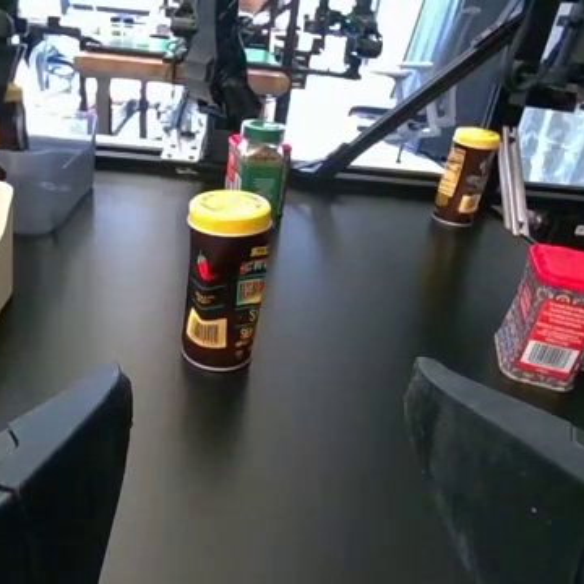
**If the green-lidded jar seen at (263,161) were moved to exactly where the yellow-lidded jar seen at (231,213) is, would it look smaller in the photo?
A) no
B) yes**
A) no

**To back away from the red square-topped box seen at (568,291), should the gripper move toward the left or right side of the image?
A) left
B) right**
A) left

